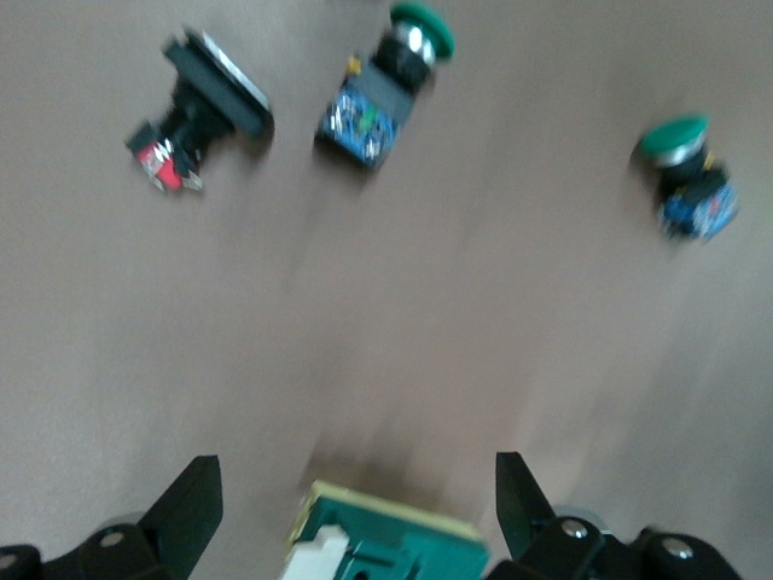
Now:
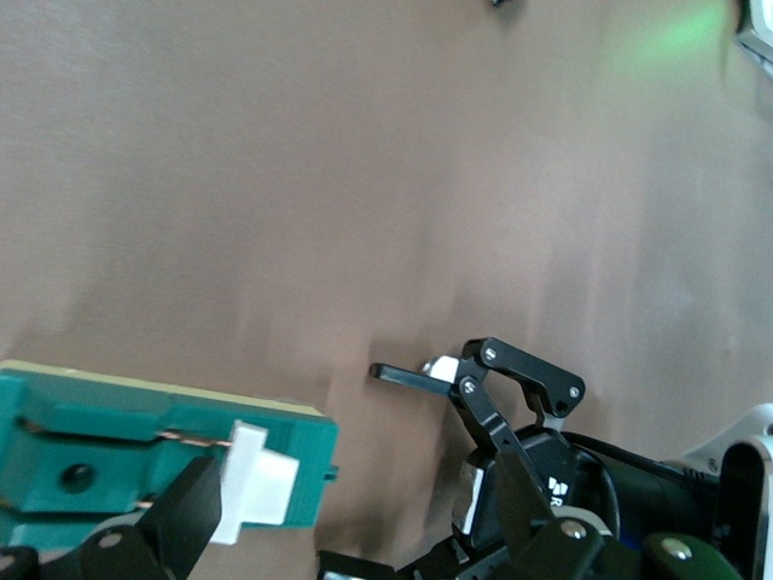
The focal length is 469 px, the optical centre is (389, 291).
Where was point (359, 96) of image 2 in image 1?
[545, 317]
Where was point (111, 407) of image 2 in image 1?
[380, 543]
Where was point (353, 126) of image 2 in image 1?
[536, 338]
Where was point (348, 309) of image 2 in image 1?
hidden
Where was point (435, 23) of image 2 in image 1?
[614, 256]
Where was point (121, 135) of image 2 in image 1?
[393, 354]
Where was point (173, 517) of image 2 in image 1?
on the gripper
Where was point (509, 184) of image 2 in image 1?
[648, 374]
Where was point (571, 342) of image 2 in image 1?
[675, 498]
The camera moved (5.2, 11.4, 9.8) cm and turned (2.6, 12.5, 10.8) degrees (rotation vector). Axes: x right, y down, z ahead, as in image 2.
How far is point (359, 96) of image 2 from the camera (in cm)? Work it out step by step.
In image 1: (545, 317)
Lens distortion: small
With the camera's turn undone = (545, 317) rotated by (-2.6, -12.5, -10.8) degrees = (442, 318)
Parallax in y = 318 - 96 = 222 px
Pixels from centre = 318 - 291 = 27 px
Depth = (focal length · move down - pixels from centre · move ahead) / parallax = (469 · 11.4 - 27 · 9.8) / 222 = (5346.6 - 264.6) / 222 = 5082 / 222 = 22.9 cm
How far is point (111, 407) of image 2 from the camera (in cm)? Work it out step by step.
In image 1: (380, 543)
Lens distortion: small
With the camera's turn undone = (380, 543) rotated by (-2.6, -12.5, -10.8) degrees = (327, 583)
Parallax in x = 327 - 111 = 216 px
Pixels from centre = 327 - 389 = -62 px
Depth = (focal length · move right - pixels from centre · move ahead) / parallax = (469 · 5.2 - (-62) · 9.8) / 216 = (2438.8 - (-607.6)) / 216 = 3046.4 / 216 = 14.1 cm
